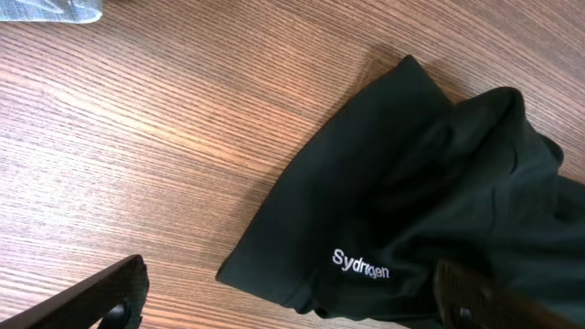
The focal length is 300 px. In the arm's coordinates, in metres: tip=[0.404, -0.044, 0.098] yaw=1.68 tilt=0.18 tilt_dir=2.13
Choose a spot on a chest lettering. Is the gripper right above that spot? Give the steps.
Chest lettering: at (361, 266)
Spot straight below the gripper: (264, 155)
Gap right in the image ≈ 0.072 m
Gap up in the image ≈ -0.088 m
Image right, in the arm's axes = (cos(yaw), sin(yaw)) = (cos(1.68), sin(1.68)) = (-0.109, 0.994)
Image up, in the arm's axes = (-sin(yaw), cos(yaw)) = (-0.994, -0.109)
Move = gap right × image right + gap up × image up = 0.072 × (-0.109, 0.994) + (-0.088) × (-0.994, -0.109) = (0.080, 0.081) m
Goal = tip + move = (0.404, -0.044) + (0.080, 0.081) = (0.484, 0.037) m
Distance to move = √(0.080² + 0.081²) = 0.114 m
Lined up (within 0.02 m)? 0.114 ≥ 0.02, so no
